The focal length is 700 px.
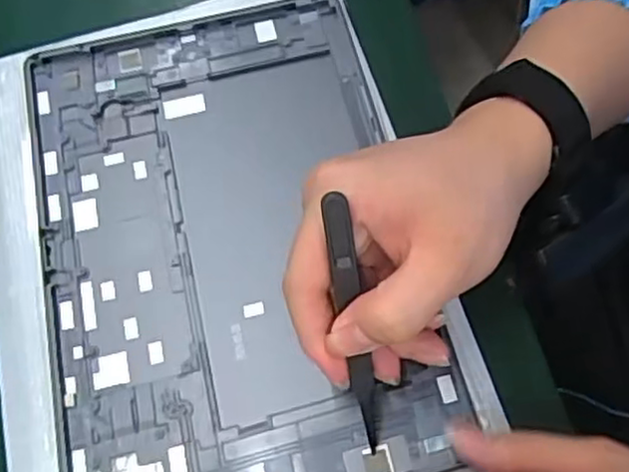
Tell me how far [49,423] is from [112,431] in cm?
2.7

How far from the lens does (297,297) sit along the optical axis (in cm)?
26.1

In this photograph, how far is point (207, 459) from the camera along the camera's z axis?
0.295 m

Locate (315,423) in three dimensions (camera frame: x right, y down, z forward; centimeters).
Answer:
(0.1, 7.9, 29.8)

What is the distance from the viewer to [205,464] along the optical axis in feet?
0.966

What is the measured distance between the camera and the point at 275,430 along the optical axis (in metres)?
0.298

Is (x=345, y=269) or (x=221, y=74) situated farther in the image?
(x=221, y=74)

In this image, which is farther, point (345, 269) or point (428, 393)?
point (428, 393)

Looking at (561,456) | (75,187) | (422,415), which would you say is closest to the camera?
(561,456)

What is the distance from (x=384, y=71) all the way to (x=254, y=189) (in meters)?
0.983

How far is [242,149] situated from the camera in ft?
1.171

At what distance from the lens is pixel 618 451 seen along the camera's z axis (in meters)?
0.245

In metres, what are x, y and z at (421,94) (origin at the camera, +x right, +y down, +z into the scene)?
(0.200, -0.263, 1.276)

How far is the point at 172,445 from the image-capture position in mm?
299

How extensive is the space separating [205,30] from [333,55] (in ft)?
0.234

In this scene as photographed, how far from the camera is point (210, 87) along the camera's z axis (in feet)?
1.224

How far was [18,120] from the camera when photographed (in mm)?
374

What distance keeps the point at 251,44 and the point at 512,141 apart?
171 mm

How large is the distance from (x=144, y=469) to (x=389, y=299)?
0.131 meters

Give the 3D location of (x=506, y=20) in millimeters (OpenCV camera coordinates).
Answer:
(355, -396, 1247)

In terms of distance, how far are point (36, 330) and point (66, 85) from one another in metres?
0.132

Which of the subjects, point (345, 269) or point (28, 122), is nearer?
point (345, 269)

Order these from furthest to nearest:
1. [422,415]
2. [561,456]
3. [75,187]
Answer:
[75,187] > [422,415] > [561,456]
